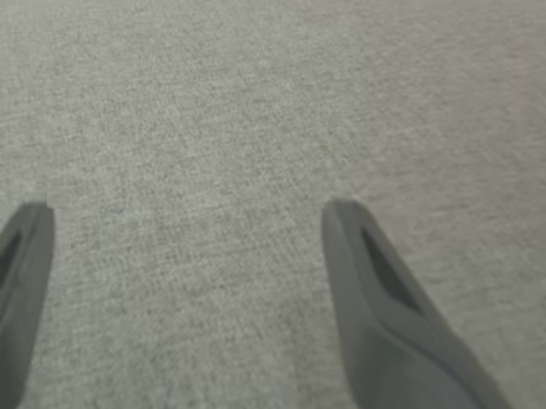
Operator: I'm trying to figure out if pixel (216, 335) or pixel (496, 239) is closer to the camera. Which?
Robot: pixel (216, 335)
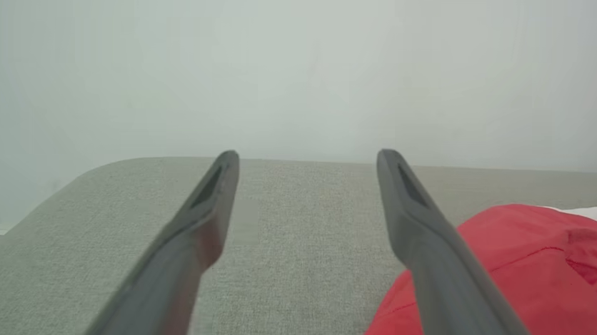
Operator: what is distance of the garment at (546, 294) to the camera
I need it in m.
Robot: 0.175
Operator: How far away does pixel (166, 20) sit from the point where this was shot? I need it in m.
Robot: 0.559
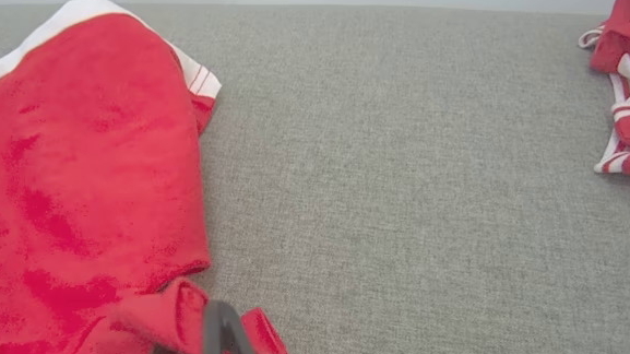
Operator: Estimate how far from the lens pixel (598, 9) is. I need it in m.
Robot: 0.595
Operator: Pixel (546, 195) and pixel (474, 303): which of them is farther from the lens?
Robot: pixel (546, 195)
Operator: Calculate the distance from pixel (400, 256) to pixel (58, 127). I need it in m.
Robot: 0.177
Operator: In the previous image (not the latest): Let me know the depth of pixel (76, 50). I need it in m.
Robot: 0.582
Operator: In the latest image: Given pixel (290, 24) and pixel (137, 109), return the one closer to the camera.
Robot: pixel (137, 109)
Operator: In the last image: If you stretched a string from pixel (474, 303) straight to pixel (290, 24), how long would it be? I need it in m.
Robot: 0.266
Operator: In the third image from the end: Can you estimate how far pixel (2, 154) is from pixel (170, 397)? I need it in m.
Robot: 0.083
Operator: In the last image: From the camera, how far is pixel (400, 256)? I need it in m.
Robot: 0.242
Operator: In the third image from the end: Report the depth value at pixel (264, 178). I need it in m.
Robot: 0.150
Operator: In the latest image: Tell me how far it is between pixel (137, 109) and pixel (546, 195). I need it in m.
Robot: 0.199
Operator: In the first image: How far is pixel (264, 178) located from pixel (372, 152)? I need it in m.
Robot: 0.027
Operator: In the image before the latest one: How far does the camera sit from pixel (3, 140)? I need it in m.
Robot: 0.655
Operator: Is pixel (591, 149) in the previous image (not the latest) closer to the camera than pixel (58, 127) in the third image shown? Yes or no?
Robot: no
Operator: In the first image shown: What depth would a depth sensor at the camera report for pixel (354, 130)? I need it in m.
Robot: 0.165
